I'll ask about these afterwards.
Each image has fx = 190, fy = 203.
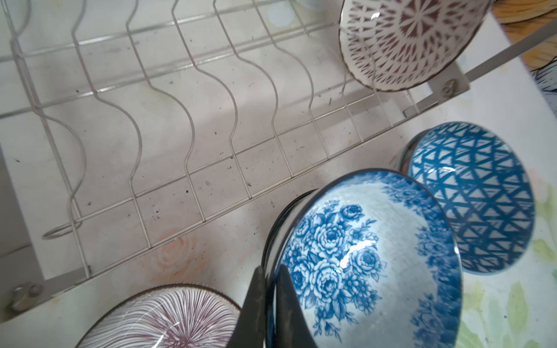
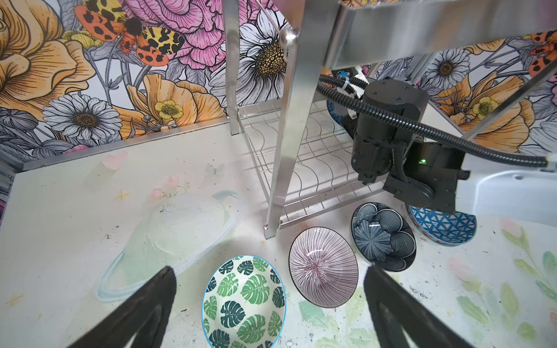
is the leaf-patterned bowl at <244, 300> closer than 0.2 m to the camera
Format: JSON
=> {"value": false}
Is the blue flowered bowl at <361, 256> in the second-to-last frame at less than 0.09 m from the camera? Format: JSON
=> {"value": false}
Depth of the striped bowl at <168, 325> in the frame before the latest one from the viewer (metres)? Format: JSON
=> {"value_m": 0.148}
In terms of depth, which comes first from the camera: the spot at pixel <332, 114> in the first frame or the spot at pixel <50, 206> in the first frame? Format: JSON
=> {"value": "spot at pixel <50, 206> in the first frame"}
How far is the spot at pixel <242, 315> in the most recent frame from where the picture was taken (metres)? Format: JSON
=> {"value_m": 0.314}
